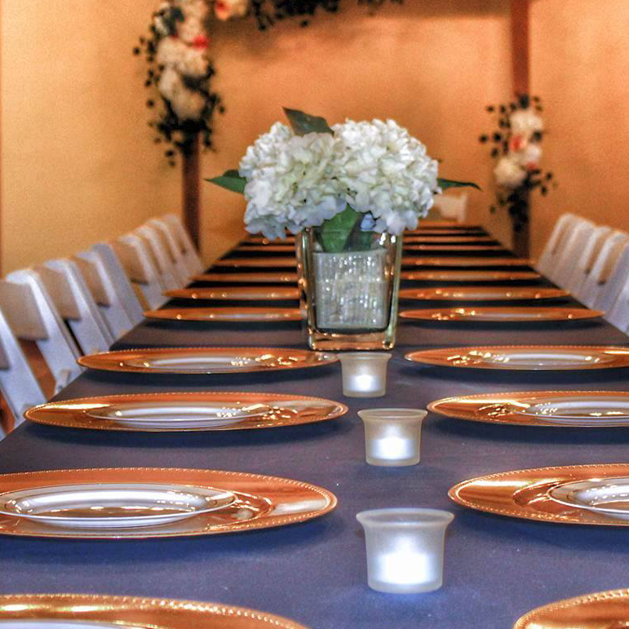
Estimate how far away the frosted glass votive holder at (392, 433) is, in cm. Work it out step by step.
Opposite edges: (358, 415), (426, 415)
Real size ≈ 7.7 cm
Size in the image = 426 - 358 = 68 px
Focal length ≈ 1600 px
Depth = focal length * real size / size in the image = 1600 * 7.7 / 68 = 181.2 cm
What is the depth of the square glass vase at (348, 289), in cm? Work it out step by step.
Opposite edges: (353, 233), (353, 350)
Real size ≈ 20.8 cm
Size in the image = 350 - 233 = 117 px
Depth = focal length * real size / size in the image = 1600 * 20.8 / 117 = 284.4 cm
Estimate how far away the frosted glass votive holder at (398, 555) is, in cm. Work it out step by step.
Opposite edges: (355, 516), (453, 516)
Real size ≈ 7.8 cm
Size in the image = 453 - 355 = 98 px
Depth = focal length * real size / size in the image = 1600 * 7.8 / 98 = 127.3 cm
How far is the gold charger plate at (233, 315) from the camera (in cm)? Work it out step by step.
Opposite edges: (144, 314), (302, 314)
Real size ≈ 35.3 cm
Size in the image = 302 - 144 = 158 px
Depth = focal length * real size / size in the image = 1600 * 35.3 / 158 = 357.5 cm
